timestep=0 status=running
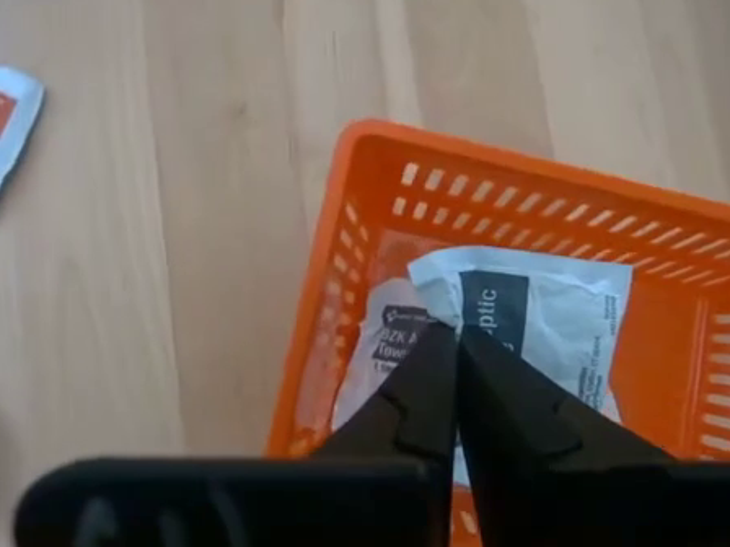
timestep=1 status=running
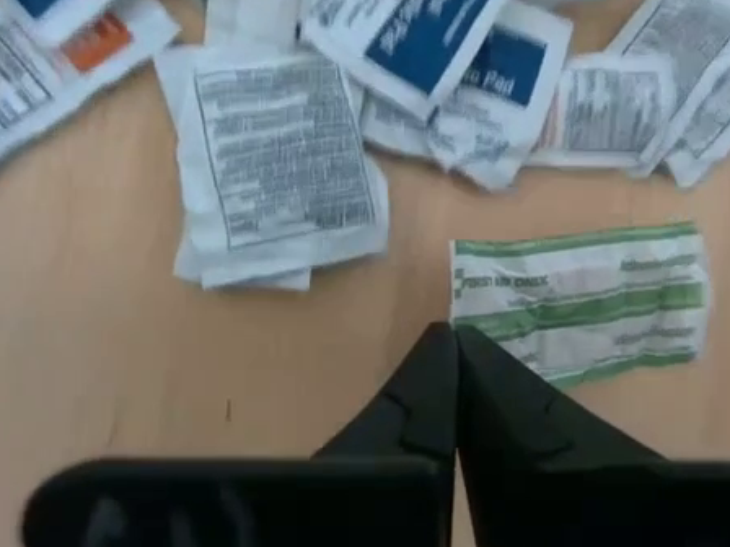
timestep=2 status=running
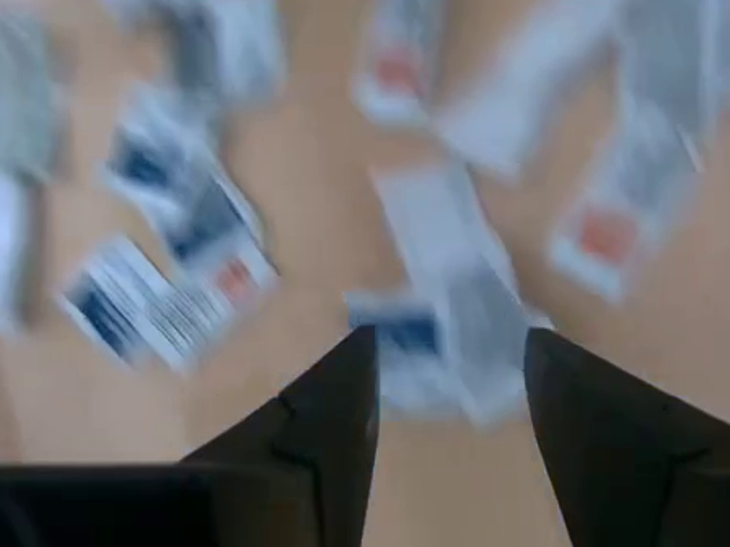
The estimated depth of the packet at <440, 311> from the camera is 19.4 cm.
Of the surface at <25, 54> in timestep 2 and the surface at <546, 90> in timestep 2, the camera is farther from the surface at <25, 54> in timestep 2.
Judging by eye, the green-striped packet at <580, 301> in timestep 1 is 13.4 cm from the camera.
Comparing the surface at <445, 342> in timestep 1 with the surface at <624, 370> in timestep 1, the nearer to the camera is the surface at <445, 342> in timestep 1.
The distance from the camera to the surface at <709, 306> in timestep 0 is 18.2 cm.
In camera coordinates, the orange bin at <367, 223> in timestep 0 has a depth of 16.7 cm.
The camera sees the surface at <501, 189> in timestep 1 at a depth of 13.6 cm.
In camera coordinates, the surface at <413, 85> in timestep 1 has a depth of 12.8 cm.
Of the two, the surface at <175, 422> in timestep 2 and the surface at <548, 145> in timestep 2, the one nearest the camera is the surface at <548, 145> in timestep 2.
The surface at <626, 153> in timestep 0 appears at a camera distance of 19.7 cm.
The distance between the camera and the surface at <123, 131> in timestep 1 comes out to 12.6 cm.
